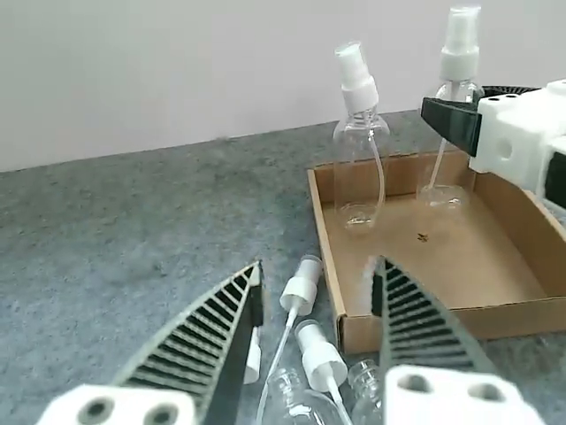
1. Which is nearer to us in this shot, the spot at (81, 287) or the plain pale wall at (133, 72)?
spot at (81, 287)
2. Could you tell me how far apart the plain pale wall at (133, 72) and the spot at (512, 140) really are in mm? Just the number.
369
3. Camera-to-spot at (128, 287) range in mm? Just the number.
312
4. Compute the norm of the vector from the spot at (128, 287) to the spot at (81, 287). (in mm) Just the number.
39
